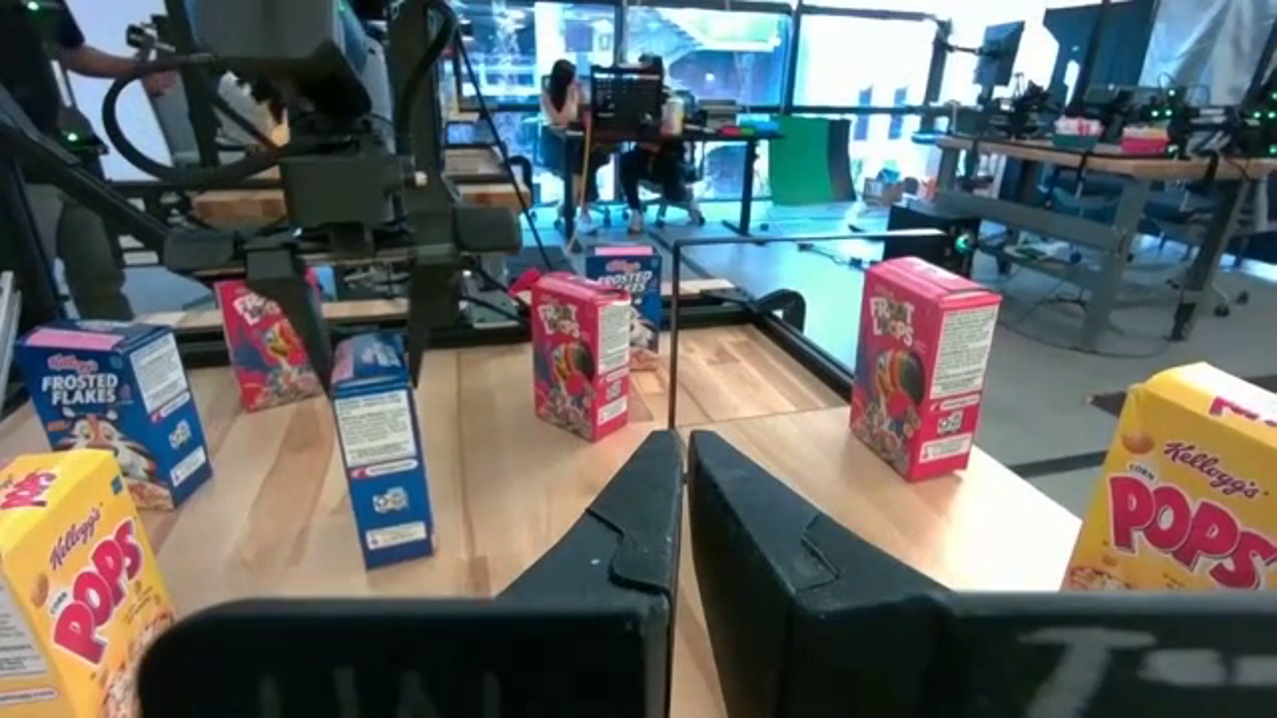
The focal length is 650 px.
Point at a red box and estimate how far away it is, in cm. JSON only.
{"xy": [928, 312], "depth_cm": 36.5}
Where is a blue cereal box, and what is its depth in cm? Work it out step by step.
Location: (104, 375)
Edge pixels: (85, 321), (145, 507)
Size in pixels = sqrt((145 - 85)^2 + (507 - 321)^2) = 195 px
True size: about 12.8 cm
Depth = focal length * true size / size in pixels = 650 * 12.8 / 195 = 42.7 cm
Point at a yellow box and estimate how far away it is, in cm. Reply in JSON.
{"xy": [86, 607], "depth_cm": 25.9}
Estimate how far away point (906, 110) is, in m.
4.49
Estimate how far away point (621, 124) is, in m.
3.81
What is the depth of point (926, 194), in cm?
407.0
